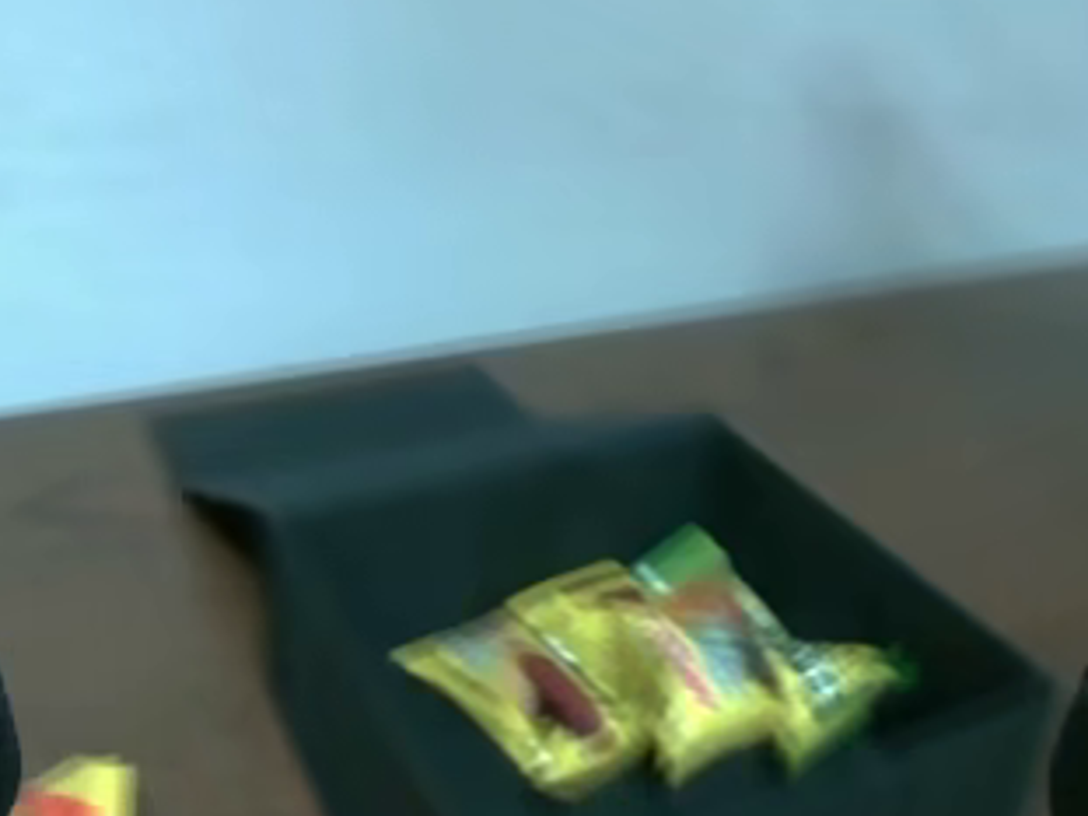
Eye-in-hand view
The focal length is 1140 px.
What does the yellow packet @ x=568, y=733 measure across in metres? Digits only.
0.037

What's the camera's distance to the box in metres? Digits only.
0.425

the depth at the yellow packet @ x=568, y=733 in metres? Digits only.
0.389

